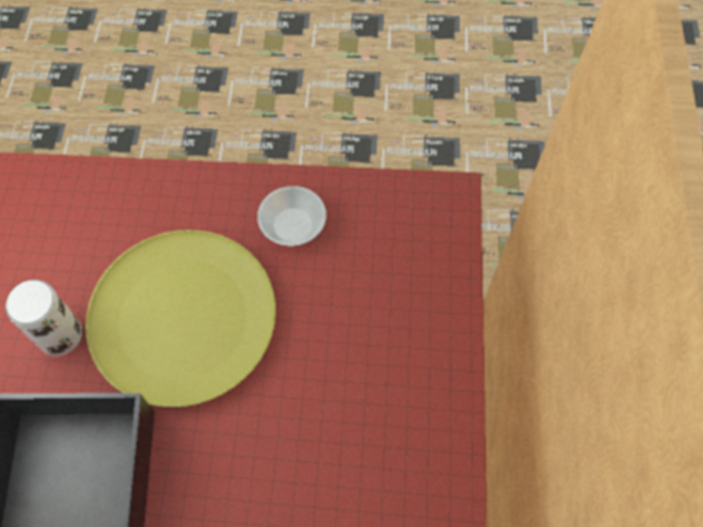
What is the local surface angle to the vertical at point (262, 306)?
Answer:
70°
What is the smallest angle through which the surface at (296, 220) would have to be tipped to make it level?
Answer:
0°
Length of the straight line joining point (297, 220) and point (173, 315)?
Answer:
9.3 inches
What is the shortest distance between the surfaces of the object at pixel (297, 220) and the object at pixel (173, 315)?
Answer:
1.4 inches
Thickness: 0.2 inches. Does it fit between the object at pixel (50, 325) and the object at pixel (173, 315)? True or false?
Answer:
true
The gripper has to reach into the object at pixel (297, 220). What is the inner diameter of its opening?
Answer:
3.8 inches
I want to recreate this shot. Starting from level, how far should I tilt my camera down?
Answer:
63°
